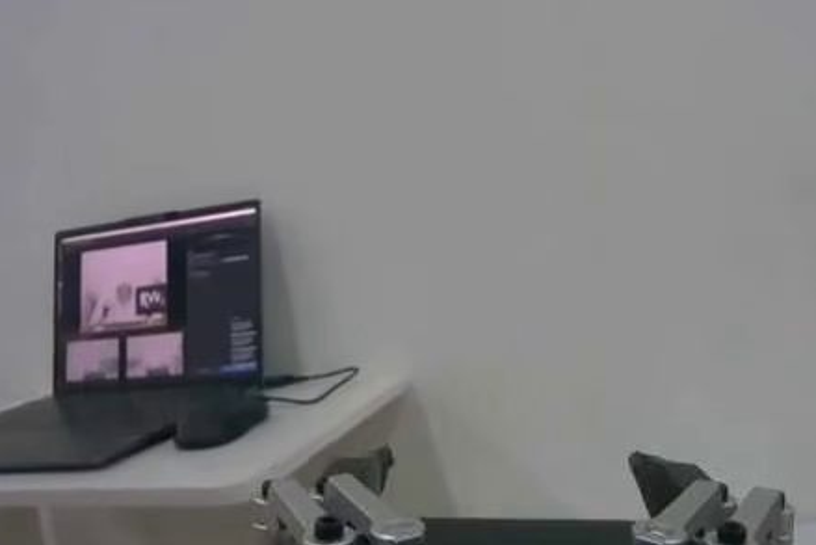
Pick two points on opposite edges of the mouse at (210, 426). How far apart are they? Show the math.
Real size ≈ 9.5 cm
Endpoints: (175, 437), (266, 410)
Size in pixels = √((266 - 175)² + (437 - 410)²) = 95 px
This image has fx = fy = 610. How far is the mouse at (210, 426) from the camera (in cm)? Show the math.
Distance from the camera = focal length × real size / size in pixels = 610 × 9.5 / 95 = 61.0 cm
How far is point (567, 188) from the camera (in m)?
0.74
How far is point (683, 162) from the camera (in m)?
0.70
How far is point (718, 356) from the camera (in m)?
0.71
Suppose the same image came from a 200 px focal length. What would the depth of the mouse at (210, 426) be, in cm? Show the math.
Distance from the camera = focal length × real size / size in pixels = 200 × 9.5 / 95 = 20.0 cm
